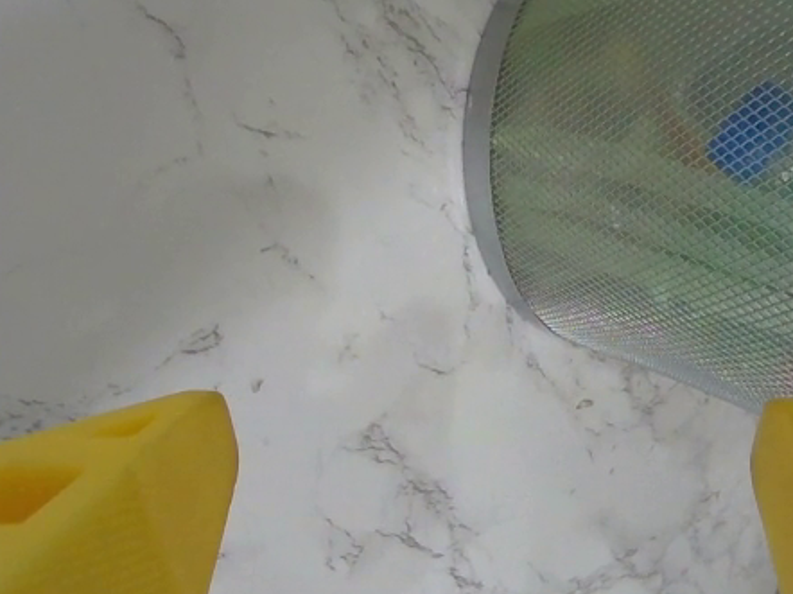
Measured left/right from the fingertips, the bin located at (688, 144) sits 5.9cm right.
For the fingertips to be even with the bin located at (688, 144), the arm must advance 13.5cm.
